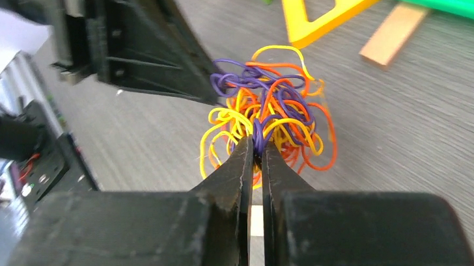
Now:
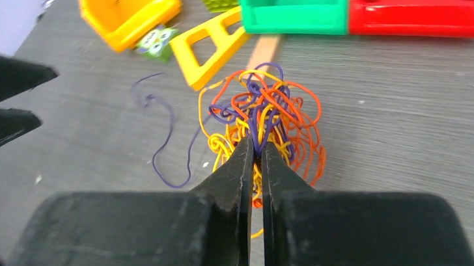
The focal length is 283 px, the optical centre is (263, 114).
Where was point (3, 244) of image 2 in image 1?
[84, 140]
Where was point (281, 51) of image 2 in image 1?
[421, 30]
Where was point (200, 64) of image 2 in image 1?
[309, 18]
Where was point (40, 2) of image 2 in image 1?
out of view
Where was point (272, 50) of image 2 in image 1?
[411, 27]
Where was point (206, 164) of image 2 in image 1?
hidden
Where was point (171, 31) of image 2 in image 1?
out of view
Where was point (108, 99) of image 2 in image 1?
[196, 28]
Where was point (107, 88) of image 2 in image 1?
[197, 15]
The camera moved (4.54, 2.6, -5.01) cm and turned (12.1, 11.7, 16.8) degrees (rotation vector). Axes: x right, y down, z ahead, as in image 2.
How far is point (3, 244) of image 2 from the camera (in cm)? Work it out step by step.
In image 1: (84, 140)
Lens distortion: small
Corrected for the turn = (84, 140) rotated by (-12.1, -11.7, -16.8) degrees = (3, 287)
Disparity in y = 287 - 244 = 43 px
Pixels from centre = 287 - 114 = 173 px
Depth = (focal length * move down - pixels from centre * move ahead) / disparity = (283 * 2.6 - 173 * (-5.01)) / 43 = (735.8 - (-866.73)) / 43 = 1602.53 / 43 = 37.3 cm
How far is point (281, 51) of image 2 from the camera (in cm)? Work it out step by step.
In image 1: (421, 30)
Lens distortion: small
Corrected for the turn = (421, 30) rotated by (-12.1, -11.7, -16.8) degrees = (329, 67)
Disparity in x = 329 - 281 = 48 px
Pixels from centre = 329 - 263 = 66 px
Depth = (focal length * move right - pixels from centre * move ahead) / disparity = (283 * 4.54 - 66 * (-5.01)) / 48 = (1284.82 - (-330.66)) / 48 = 1615.48 / 48 = 33.7 cm
